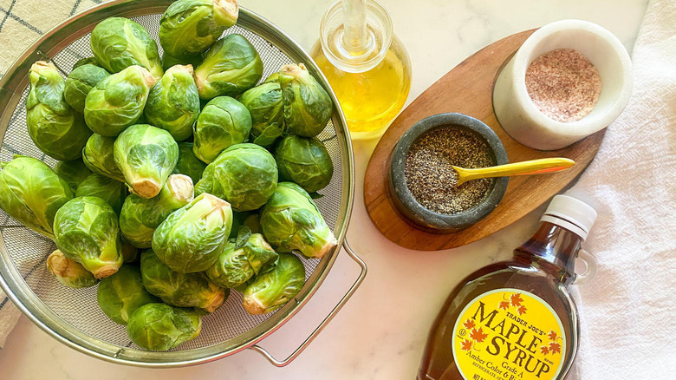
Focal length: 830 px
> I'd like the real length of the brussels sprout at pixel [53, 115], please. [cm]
5.8
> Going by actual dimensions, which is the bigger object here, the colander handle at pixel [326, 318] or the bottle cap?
colander handle
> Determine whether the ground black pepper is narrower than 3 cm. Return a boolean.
False
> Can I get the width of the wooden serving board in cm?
10.3
